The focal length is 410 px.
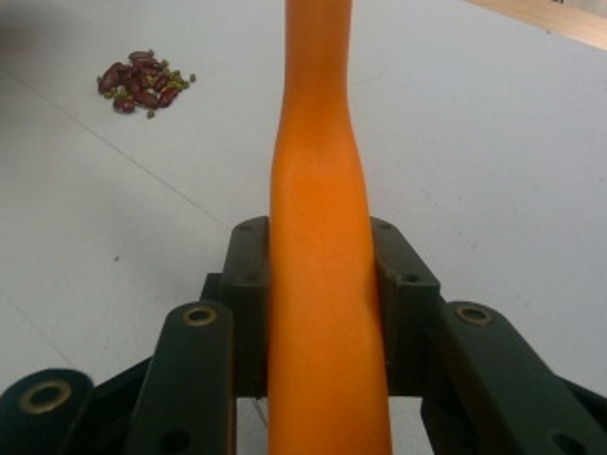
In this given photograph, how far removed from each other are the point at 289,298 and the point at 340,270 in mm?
13

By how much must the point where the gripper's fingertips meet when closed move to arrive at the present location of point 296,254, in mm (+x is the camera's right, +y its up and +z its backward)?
(-2, 3, 23)

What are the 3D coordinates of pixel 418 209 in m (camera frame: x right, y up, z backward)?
(0.061, 0.010, -0.225)

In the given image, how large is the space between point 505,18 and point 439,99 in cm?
12.7

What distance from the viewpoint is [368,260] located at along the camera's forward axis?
0.090 metres

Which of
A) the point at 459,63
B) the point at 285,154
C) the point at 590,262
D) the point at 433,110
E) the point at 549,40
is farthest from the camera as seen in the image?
the point at 549,40

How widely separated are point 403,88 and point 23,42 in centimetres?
27.0

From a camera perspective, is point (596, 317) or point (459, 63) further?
point (459, 63)

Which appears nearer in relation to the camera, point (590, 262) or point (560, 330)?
point (560, 330)

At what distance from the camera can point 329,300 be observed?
0.274 feet

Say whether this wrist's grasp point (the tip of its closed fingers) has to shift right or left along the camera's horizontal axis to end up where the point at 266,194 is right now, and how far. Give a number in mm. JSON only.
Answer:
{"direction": "left", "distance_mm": 21}

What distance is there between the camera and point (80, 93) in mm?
255

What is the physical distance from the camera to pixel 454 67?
0.299 m

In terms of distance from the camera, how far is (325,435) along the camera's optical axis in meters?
0.070

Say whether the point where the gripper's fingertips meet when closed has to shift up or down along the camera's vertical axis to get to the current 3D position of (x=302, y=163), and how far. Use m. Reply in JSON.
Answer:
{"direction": "up", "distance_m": 0.025}

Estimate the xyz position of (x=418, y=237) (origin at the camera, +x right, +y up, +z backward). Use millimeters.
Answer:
(58, -5, -214)

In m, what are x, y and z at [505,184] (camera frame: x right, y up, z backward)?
(0.113, 0.024, -0.240)

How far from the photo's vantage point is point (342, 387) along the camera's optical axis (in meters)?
0.074

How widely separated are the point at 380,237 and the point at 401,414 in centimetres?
10.5

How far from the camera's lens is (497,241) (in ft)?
0.712

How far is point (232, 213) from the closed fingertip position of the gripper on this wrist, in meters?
0.108

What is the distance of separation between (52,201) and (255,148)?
0.373 feet

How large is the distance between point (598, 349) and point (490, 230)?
69 millimetres

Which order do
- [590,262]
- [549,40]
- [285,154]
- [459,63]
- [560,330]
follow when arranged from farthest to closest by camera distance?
[549,40] → [459,63] → [590,262] → [560,330] → [285,154]

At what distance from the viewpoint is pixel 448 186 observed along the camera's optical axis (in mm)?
236

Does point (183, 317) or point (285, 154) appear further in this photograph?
point (285, 154)

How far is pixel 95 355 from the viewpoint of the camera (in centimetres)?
16.6
